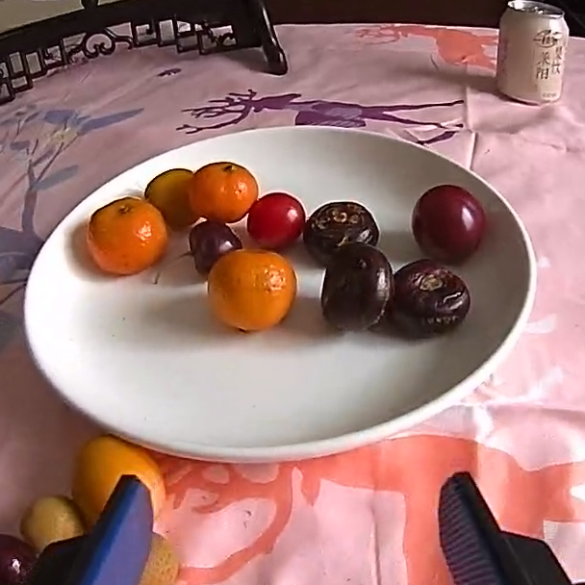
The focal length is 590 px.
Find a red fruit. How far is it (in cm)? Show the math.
Position in the image: (449, 217)
Endpoints: (414, 206), (482, 240)
Apparent span = √((482 - 414)² + (240 - 206)²) = 76 px
True span ≈ 3.9 cm
Depth = focal length · true span / apparent span = 590 · 3.9 / 76 = 30.3 cm
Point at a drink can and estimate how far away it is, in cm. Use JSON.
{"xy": [535, 35], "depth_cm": 43.9}
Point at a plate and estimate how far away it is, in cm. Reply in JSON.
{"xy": [139, 352], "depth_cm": 27.7}
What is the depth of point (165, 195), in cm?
32.5
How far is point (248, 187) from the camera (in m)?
0.31
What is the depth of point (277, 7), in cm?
115.7
